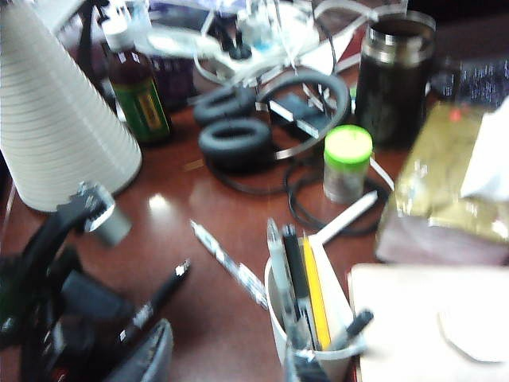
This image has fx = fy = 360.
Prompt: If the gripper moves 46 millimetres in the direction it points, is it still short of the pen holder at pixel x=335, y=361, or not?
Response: Yes.

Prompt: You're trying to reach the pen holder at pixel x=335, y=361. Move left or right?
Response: Right.

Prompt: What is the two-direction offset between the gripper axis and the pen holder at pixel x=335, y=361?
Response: 55 millimetres right, then 131 millimetres down.

